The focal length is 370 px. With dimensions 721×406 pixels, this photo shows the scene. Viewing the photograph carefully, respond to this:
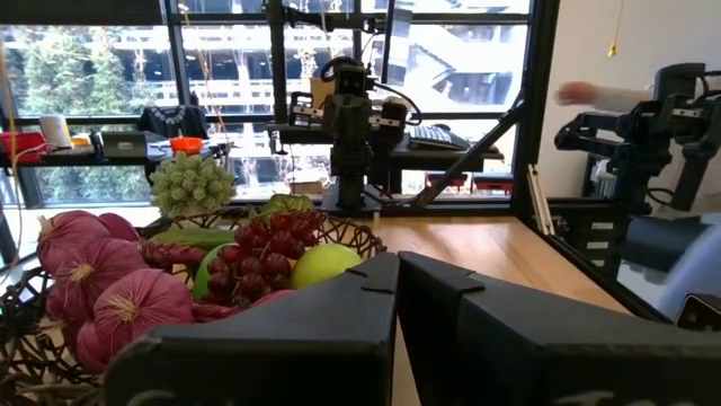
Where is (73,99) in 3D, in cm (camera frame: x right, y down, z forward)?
(-215.5, -78.2, 268.1)

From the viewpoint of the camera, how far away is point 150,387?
45 millimetres

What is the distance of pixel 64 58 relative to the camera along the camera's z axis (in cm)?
260.4

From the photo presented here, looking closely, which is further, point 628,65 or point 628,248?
point 628,65

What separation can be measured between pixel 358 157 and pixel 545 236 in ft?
1.27

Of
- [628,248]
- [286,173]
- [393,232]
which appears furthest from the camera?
[286,173]

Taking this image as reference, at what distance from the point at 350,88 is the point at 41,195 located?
3.54m

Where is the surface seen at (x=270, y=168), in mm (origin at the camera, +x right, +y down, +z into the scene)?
(-746, -294, 2946)

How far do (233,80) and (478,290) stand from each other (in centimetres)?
300.8

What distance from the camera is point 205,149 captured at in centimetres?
192.5

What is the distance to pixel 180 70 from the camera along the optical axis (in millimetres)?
2662

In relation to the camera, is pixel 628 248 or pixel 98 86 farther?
pixel 98 86

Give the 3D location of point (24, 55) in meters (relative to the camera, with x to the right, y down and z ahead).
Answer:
(-2.429, -1.067, 2.588)

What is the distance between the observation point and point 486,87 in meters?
2.72

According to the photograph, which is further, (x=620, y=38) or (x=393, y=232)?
(x=620, y=38)

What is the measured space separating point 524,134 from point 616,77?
2024 millimetres

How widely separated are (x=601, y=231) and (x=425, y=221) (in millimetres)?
388

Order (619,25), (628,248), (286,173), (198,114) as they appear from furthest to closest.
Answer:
1. (286,173)
2. (198,114)
3. (619,25)
4. (628,248)

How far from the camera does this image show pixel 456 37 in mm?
2618

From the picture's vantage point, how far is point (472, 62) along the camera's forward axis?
8.753 feet

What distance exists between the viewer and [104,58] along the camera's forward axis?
8.587ft

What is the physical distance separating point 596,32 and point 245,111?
241.0 cm

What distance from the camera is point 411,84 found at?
2.71m
